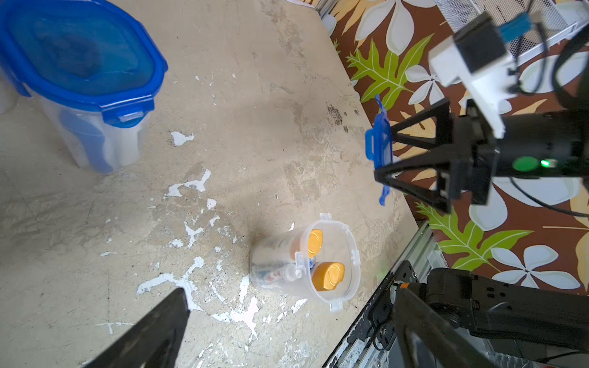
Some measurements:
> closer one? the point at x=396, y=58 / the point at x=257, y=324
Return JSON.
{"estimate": "point at x=257, y=324"}
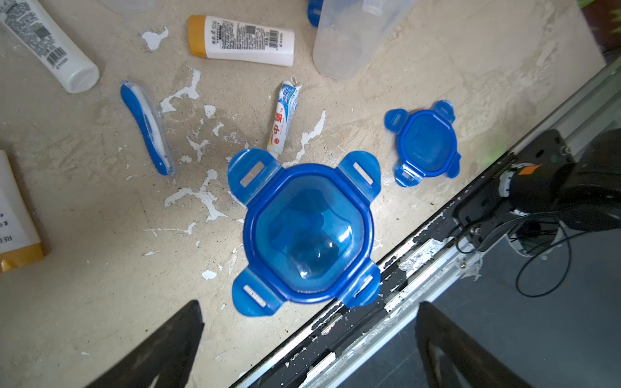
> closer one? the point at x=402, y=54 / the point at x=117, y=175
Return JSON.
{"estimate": "point at x=117, y=175"}
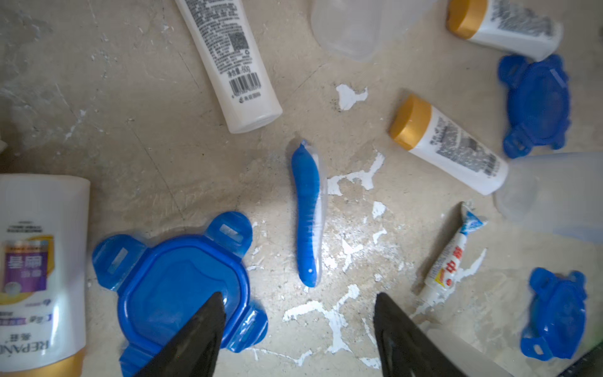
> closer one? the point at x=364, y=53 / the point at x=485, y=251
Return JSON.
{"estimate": "point at x=364, y=53"}
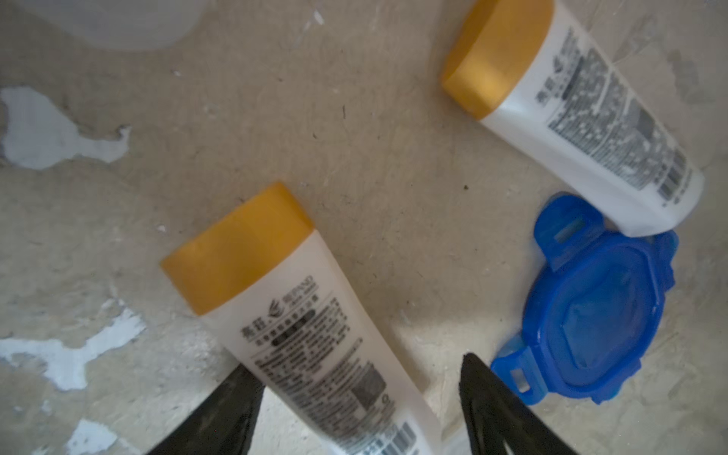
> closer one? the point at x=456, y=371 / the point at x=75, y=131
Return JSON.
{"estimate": "point at x=75, y=131"}
